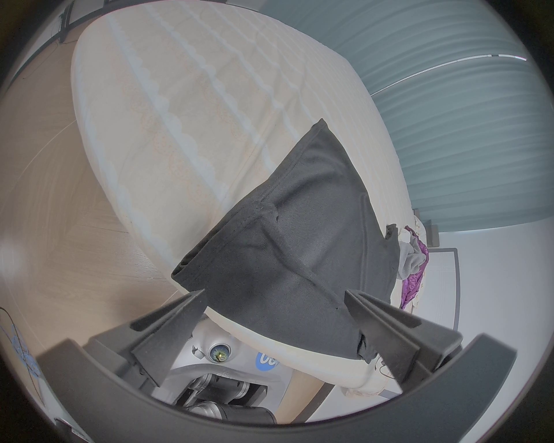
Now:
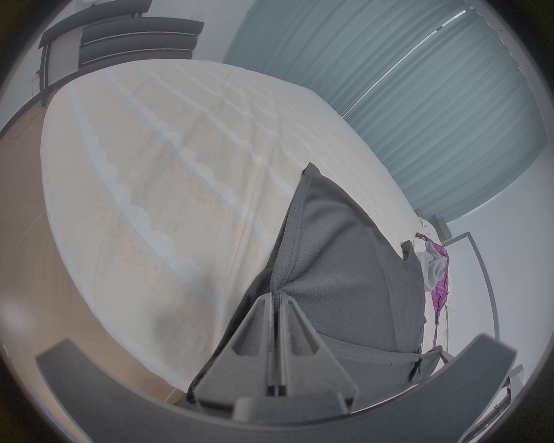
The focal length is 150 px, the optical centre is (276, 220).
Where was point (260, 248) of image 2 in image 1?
[262, 169]
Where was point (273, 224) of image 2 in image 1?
[277, 155]
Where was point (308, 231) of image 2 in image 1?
[305, 170]
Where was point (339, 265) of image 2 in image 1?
[324, 208]
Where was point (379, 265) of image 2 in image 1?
[360, 228]
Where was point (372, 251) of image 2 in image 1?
[357, 214]
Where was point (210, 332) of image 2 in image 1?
[210, 217]
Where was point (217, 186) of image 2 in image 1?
[239, 114]
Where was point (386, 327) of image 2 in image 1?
[352, 283]
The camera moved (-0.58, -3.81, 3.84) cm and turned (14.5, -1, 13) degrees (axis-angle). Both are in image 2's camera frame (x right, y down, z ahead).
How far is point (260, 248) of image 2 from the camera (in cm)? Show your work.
In image 1: (262, 169)
Lens distortion: small
Without the rotation = (262, 169) rotated by (-14.5, 1, -13) degrees = (259, 212)
Shift in y = 212 − 248 = -36 px
Pixels from centre = 212 − 220 = -8 px
Depth = (focal length × move down − pixels from centre × move ahead) / shift = (150 × (-3.81) − (-8) × 3.84) / (-36) = (-571.5 − (-30.72)) / (-36) = -540.78 / (-36) = 15.0 cm
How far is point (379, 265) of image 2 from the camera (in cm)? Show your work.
In image 1: (360, 228)
Lens distortion: too large to triangulate
Depth by eye ≈ 25.3 cm
